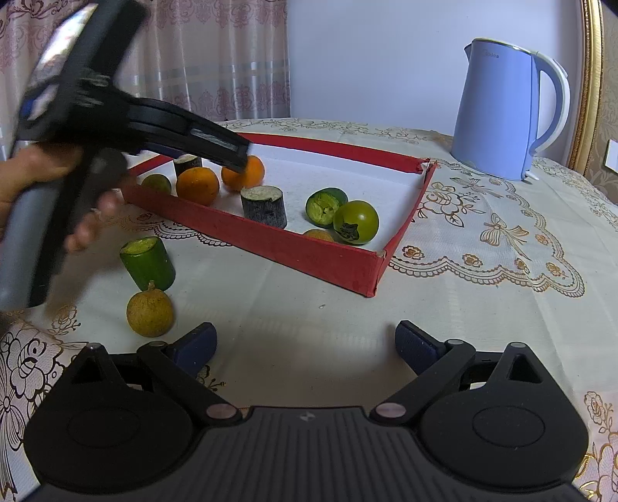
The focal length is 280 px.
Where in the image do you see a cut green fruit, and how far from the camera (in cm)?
(323, 207), 23.4 cm

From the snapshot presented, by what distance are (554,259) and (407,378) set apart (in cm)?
21.6

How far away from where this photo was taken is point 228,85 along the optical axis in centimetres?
102.9

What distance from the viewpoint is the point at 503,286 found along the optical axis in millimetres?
184

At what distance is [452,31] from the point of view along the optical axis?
2.212ft

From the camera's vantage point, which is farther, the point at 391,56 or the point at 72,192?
the point at 391,56

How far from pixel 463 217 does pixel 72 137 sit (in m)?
0.323

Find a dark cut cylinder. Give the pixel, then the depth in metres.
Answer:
(264, 207), 0.218 metres

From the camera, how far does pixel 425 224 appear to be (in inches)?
9.96

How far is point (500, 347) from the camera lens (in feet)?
0.466

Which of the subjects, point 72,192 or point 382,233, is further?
point 382,233

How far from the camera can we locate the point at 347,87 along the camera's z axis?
41.05 inches

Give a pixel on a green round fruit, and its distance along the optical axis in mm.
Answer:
(355, 221), 203 mm

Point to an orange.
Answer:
[249, 173]

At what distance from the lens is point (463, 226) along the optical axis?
251 mm

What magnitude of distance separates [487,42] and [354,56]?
2.689 ft

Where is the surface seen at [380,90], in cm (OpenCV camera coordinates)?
(29.0, -65.8, 97.5)

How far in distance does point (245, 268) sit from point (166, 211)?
11.4 cm

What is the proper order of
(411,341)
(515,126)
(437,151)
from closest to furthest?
(411,341) < (515,126) < (437,151)

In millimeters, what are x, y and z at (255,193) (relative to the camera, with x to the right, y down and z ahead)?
(-41, -51, 224)

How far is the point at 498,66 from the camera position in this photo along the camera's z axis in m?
0.293

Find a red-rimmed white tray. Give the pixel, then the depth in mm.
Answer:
[309,259], 185 mm

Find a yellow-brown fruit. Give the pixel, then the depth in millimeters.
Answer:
[150, 313], 143 millimeters
